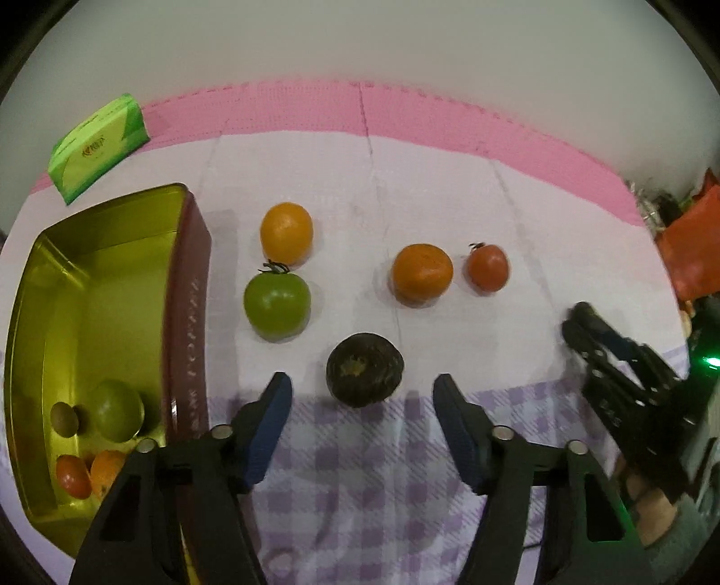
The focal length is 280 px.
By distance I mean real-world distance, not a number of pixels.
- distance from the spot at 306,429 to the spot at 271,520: 6.0 centimeters
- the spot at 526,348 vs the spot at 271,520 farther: the spot at 526,348
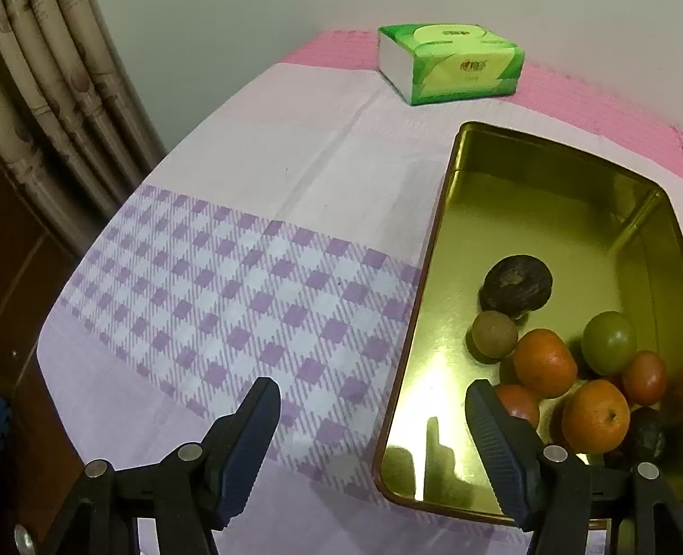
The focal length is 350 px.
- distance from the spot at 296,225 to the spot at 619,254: 24.1 centimeters
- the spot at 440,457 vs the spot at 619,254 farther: the spot at 619,254
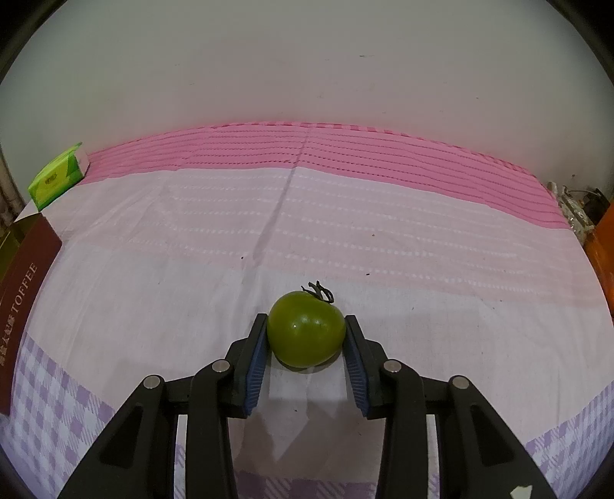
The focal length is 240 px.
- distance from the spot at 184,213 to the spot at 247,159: 10.3 centimeters
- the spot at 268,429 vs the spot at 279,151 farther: the spot at 279,151
